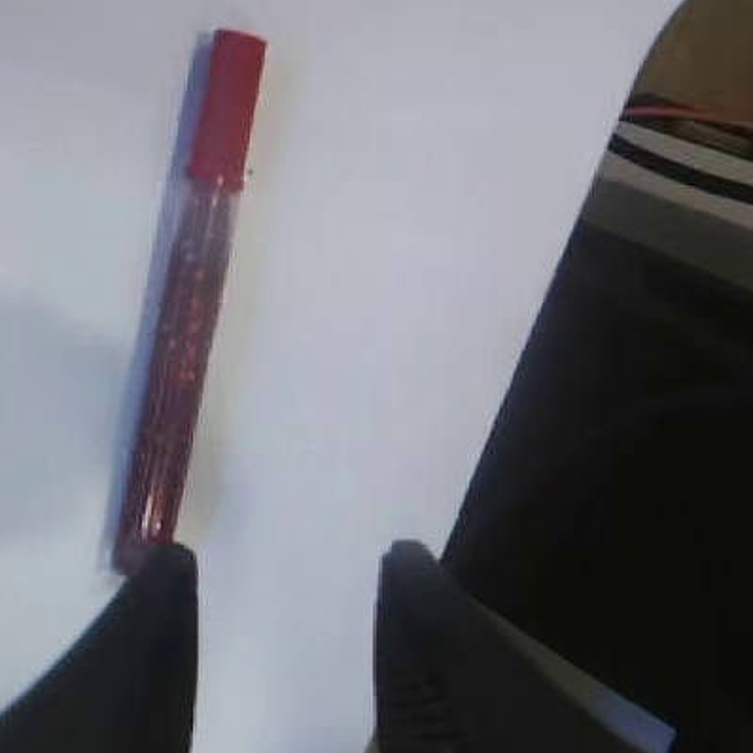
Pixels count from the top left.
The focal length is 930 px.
How far are the tips of the gripper jaws from the red glitter glue tube at pixel (x=186, y=301) in cm?
About 9.8 cm.
